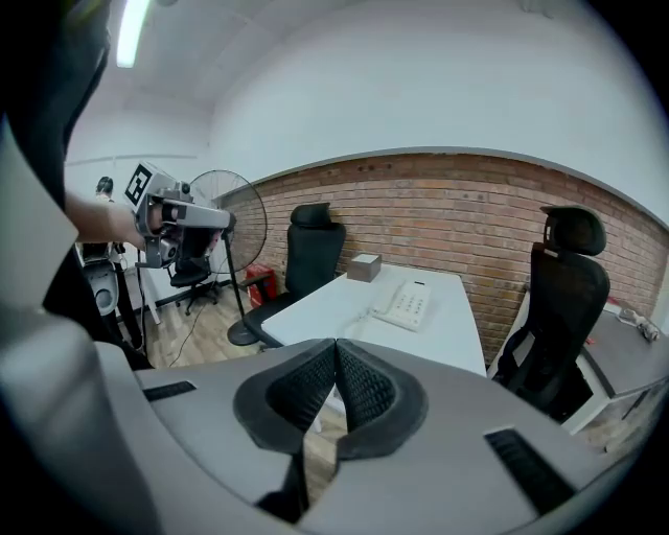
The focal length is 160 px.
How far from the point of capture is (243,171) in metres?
1.410

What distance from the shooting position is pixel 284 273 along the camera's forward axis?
1623 mm

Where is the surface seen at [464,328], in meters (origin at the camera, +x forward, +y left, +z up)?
(0.387, -0.395, -0.203)

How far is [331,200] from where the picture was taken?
1.145 m

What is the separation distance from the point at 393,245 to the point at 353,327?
711 mm

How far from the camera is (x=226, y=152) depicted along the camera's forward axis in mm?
1500

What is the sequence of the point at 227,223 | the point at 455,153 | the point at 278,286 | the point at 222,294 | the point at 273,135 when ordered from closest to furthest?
the point at 227,223 → the point at 455,153 → the point at 273,135 → the point at 278,286 → the point at 222,294

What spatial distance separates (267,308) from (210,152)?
255.9cm

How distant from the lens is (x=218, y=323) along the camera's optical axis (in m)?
1.502

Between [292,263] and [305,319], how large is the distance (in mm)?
818

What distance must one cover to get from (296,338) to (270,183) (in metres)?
1.554

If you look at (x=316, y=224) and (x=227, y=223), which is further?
(x=316, y=224)

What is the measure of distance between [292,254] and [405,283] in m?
0.930

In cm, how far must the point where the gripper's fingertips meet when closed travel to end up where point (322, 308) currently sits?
45.6

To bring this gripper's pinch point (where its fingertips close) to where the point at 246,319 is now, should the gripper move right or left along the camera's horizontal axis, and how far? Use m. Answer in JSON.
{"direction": "left", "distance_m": 0.596}

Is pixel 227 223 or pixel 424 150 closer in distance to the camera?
pixel 227 223

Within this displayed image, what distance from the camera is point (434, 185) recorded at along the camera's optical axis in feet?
2.565

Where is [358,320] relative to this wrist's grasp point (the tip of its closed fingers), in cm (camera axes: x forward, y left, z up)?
(36.5, -7.5, -12.5)

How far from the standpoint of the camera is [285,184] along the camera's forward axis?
1338 millimetres

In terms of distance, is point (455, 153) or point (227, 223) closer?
point (227, 223)

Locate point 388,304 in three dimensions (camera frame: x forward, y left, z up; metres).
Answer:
(0.480, -0.166, -0.133)

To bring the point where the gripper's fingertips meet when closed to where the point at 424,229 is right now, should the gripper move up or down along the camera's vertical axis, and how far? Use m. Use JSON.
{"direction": "up", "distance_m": 0.256}

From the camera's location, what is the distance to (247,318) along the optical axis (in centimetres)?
94.9

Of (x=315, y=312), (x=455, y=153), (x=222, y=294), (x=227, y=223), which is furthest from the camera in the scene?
(x=222, y=294)

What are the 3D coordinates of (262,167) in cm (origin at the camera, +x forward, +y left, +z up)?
(124.5, 67.0, 87.2)

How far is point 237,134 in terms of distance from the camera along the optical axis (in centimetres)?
130.8

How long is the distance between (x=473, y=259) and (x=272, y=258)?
69.58 inches
